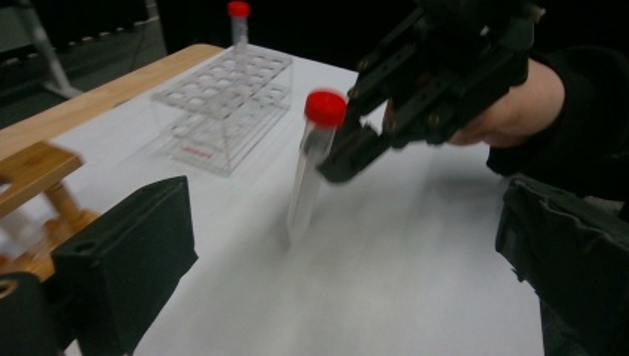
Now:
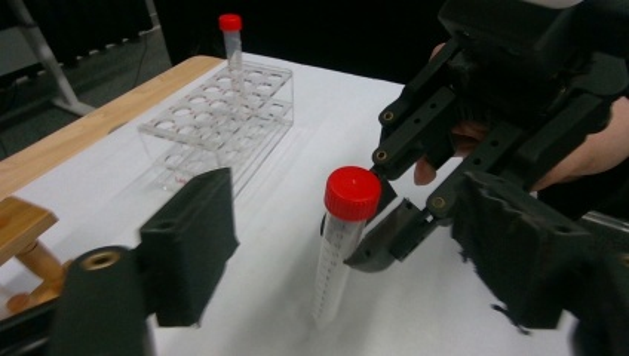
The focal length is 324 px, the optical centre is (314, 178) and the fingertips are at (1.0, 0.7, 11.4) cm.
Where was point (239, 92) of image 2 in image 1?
[243, 73]
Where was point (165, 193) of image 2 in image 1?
[169, 161]
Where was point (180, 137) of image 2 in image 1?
[190, 105]
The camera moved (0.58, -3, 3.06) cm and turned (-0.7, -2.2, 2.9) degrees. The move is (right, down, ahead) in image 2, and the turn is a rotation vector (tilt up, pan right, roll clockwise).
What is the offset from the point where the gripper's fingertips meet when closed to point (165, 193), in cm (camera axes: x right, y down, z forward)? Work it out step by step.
In image 1: (169, 161)
Lens distortion: small
With the camera's turn undone = (169, 161) rotated by (0.7, 2.2, -2.9) degrees = (183, 164)
Shift in y = 164 - 193 = -29 px
Pixels from centre = 164 - 178 = -14 px
Depth = (focal length * move down - pixels from centre * move ahead) / shift = (324 * (-3) - (-14) * 3.06) / (-29) = (-972 - (-42.84)) / (-29) = -929.16 / (-29) = 32.0 cm
Right of the camera = (x - centre x) * depth / focal length = (165 - 314) * 32.0 / 324 = -14.7 cm
Down from the camera = (y - centre y) * depth / focal length = (193 - 178) * 32.0 / 324 = 1.5 cm
From the fingertips = (right, down, depth) - fingertips = (-14.7, 1.5, 32.0) - (1.0, 0.7, 11.4) = (-15.7, 0.8, 20.6) cm
Between the fingers? no
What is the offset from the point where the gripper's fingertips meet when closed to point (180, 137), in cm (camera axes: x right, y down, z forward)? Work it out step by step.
In image 1: (190, 105)
Lens distortion: small
With the camera's turn undone = (190, 105) rotated by (0.7, 2.2, -2.9) degrees = (200, 108)
Shift in y = 108 - 137 = -29 px
Pixels from centre = 108 - 178 = -70 px
Depth = (focal length * move down - pixels from centre * move ahead) / shift = (324 * (-3) - (-70) * 3.06) / (-29) = (-972 - (-214.2)) / (-29) = -757.8 / (-29) = 26.1 cm
Right of the camera = (x - centre x) * depth / focal length = (180 - 314) * 26.1 / 324 = -10.8 cm
Down from the camera = (y - centre y) * depth / focal length = (137 - 178) * 26.1 / 324 = -3.3 cm
From the fingertips = (right, down, depth) - fingertips = (-10.8, -3.3, 26.1) - (1.0, 0.7, 11.4) = (-11.8, -4.0, 14.7) cm
Between the fingers? no
